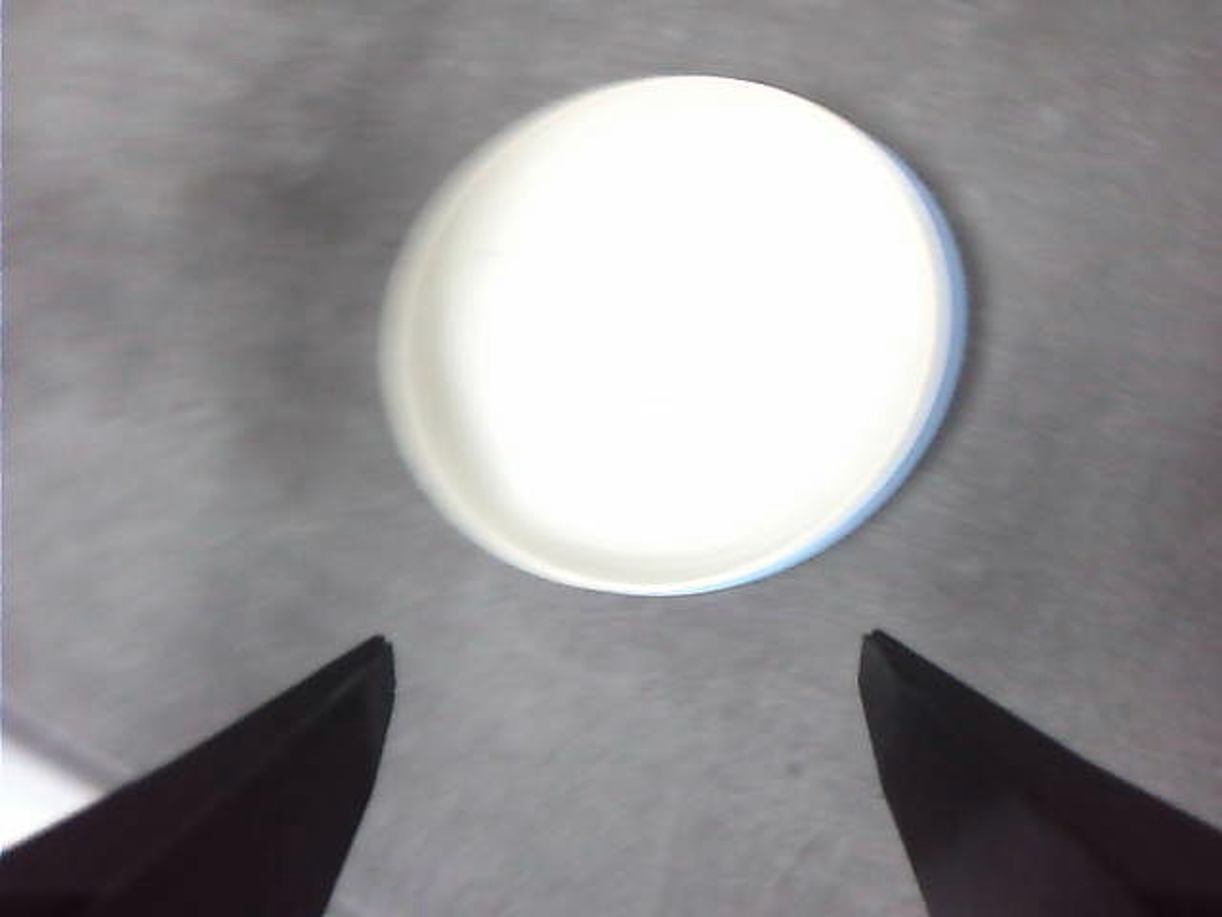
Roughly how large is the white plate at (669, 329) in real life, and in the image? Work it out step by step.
Actual size ≈ 24.2 cm
Opposite edges: (380, 336), (965, 336)
Size in pixels = 965 - 380 = 585 px
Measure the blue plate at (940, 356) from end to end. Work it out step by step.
Actual size ≈ 24.2 cm
Opposite edges: (380, 337), (967, 337)
Size in pixels = 967 - 380 = 587 px
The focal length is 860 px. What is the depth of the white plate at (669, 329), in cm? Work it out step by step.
Depth = focal length * actual size / size in pixels = 860 * 24.2 / 585 = 35.6 cm
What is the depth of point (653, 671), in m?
0.31
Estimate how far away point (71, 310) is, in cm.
43.6
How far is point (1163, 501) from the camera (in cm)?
28.5
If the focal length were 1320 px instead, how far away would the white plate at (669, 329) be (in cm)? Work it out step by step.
Depth = focal length * actual size / size in pixels = 1320 * 24.2 / 585 = 54.6 cm
